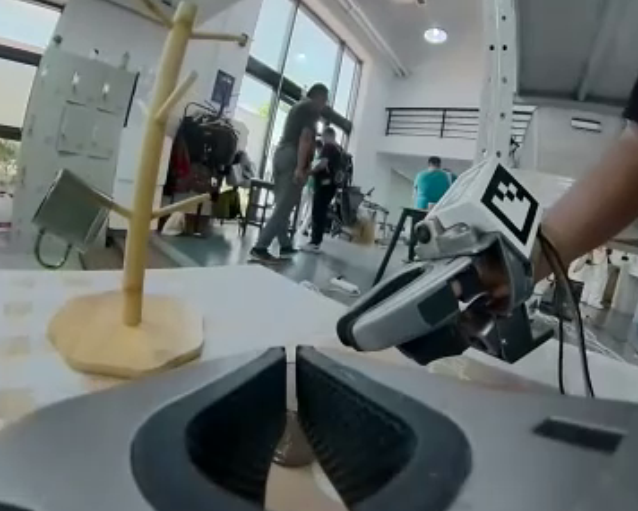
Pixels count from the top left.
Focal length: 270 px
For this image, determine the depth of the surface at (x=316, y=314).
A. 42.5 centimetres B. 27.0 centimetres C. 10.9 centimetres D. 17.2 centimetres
A

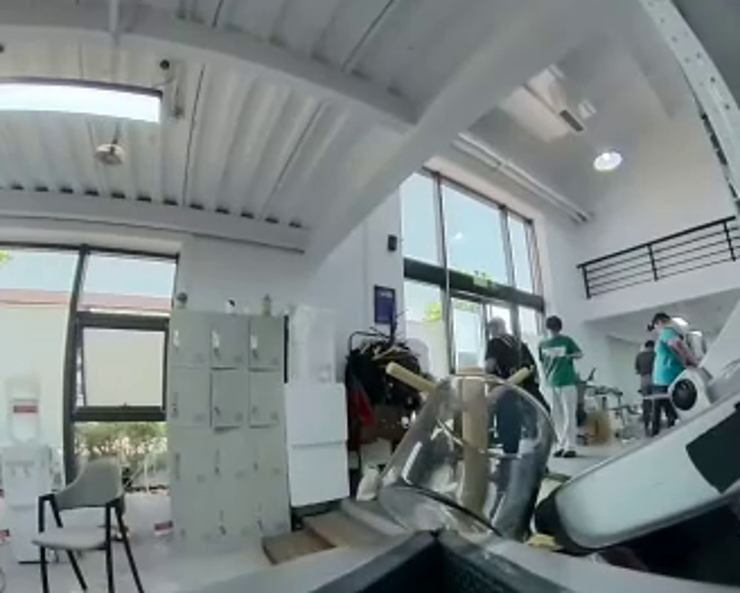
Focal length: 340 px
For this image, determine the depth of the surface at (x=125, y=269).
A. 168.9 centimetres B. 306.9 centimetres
B

